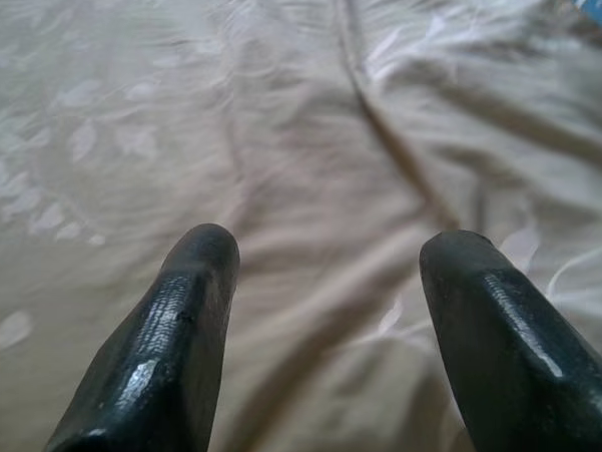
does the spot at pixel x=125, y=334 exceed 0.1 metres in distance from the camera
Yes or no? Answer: no
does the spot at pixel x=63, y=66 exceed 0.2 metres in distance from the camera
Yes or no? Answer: yes
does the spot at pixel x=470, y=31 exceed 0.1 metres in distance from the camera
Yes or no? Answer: yes
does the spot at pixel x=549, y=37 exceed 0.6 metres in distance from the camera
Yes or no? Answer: no
